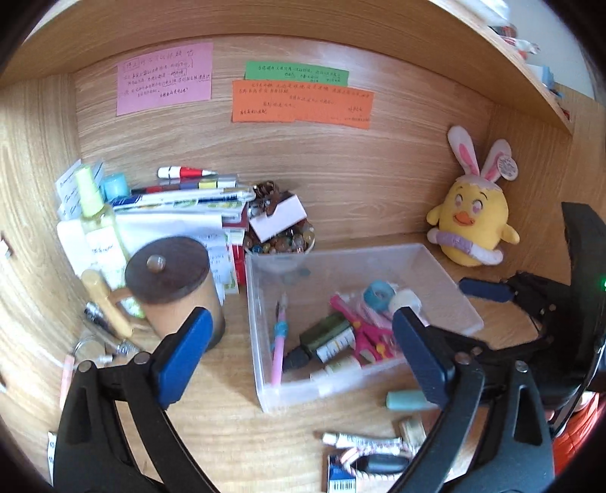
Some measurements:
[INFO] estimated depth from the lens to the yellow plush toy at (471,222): 33.9 cm
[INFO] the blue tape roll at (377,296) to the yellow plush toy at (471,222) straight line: 24.8 cm
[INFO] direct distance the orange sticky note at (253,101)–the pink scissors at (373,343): 33.8 cm
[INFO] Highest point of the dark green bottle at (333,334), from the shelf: 5.5 cm
